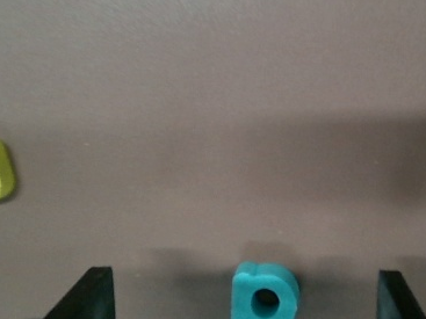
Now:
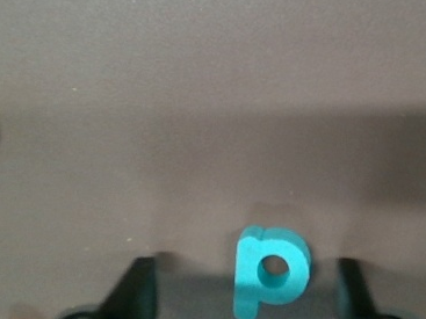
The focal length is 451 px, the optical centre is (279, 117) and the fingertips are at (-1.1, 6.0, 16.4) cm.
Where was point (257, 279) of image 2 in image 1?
[250, 310]
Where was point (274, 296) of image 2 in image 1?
out of view
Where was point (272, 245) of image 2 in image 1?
[263, 280]
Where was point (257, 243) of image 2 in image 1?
[250, 278]
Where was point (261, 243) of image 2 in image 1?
[254, 278]
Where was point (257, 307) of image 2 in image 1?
out of view
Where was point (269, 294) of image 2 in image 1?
out of view
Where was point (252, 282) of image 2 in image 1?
[246, 313]
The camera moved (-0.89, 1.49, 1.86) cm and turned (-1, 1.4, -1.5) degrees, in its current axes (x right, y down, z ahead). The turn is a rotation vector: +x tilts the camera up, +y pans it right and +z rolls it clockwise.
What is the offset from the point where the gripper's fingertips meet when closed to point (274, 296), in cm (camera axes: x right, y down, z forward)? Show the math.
Match in image 1: out of view, so can't triangulate
Depth by eye ≈ 14.9 cm
Right of the camera = (x - centre x) × depth / focal length = (274 - 279) × 14.9 / 451 = -0.2 cm
Down from the camera = (y - centre y) × depth / focal length = (296 - 117) × 14.9 / 451 = 5.9 cm
Offset = (right, down, depth) - fingertips = (-0.2, 5.9, 14.9) - (-1.1, 6.0, 16.4) = (0.9, -0.1, -1.5) cm
Between the fingers? yes
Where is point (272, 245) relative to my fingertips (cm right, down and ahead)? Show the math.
Match in image 1: (263, 280)
Lens distortion: small
Without the rotation = (263, 280) rotated by (1, -1.4, 1.5) degrees = (248, 271)
Disparity in y = 271 - 245 = 26 px
Pixels from centre = 271 - 117 = 154 px
Depth = (focal length × move down - pixels from centre × move ahead) / disparity = (451 × 1.49 - 154 × 1.86) / 26 = (671.99 - 286.44) / 26 = 385.55 / 26 = 14.8 cm
Right of the camera = (x - centre x) × depth / focal length = (272 - 279) × 14.8 / 451 = -0.2 cm
Down from the camera = (y - centre y) × depth / focal length = (245 - 117) × 14.8 / 451 = 4.2 cm
Offset = (right, down, depth) - fingertips = (-0.2, 4.2, 14.8) - (-1.1, 6.0, 16.4) = (0.9, -1.8, -1.6) cm
Between the fingers? no
